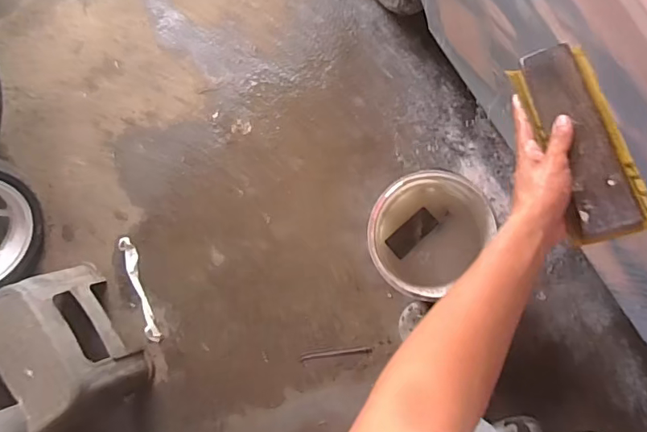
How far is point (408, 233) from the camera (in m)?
1.338
